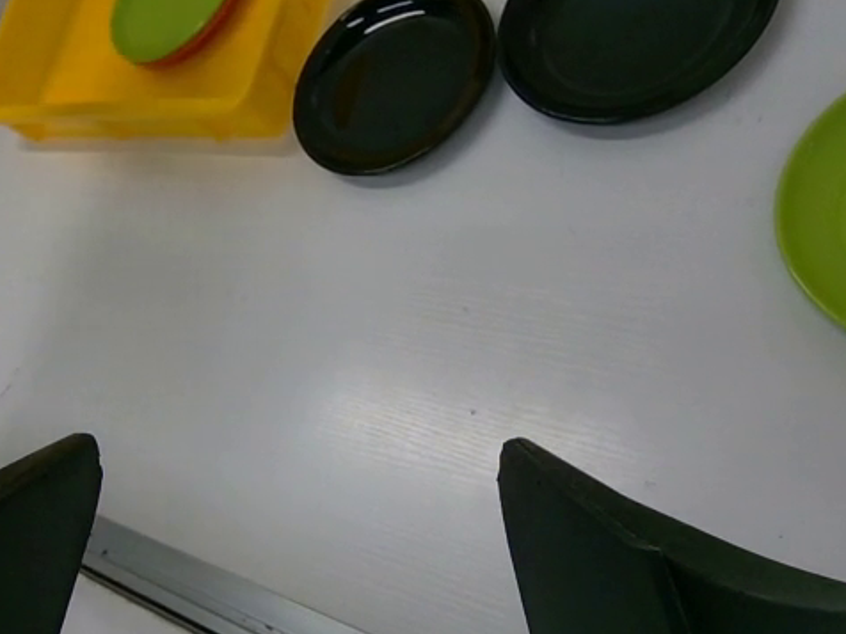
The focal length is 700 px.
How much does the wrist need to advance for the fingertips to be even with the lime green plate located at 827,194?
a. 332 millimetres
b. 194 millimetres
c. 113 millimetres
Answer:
b
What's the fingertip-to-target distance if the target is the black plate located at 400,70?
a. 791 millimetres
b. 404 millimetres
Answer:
b
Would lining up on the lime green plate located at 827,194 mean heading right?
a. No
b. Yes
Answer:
b
